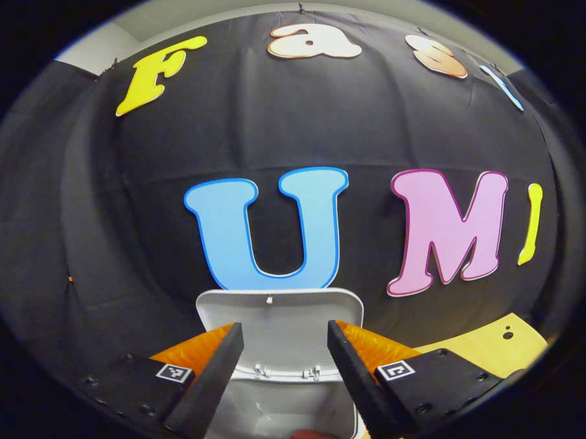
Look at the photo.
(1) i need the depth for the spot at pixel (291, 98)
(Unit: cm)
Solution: Maybe 35.7 centimetres.
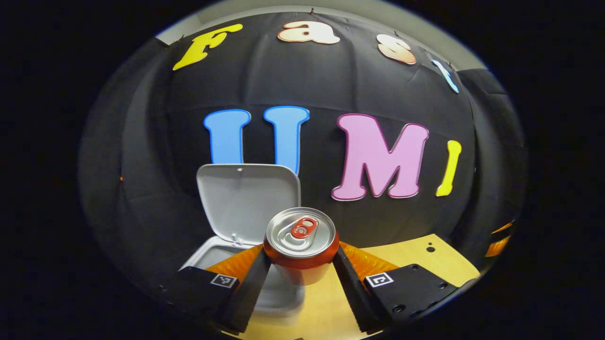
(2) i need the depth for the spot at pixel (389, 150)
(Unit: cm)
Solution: Maybe 42.9 centimetres.
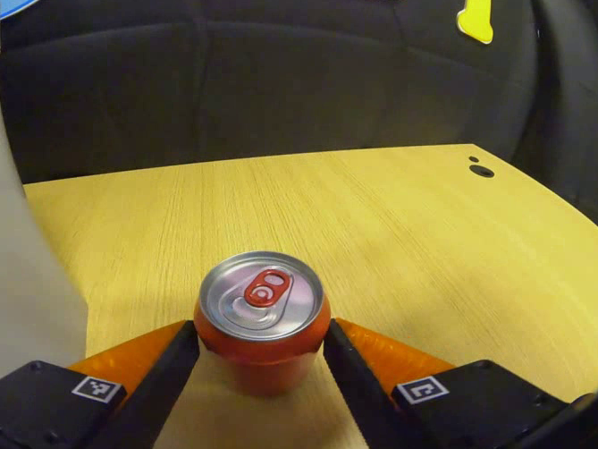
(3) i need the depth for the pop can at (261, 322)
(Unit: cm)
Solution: Maybe 11.6 centimetres.
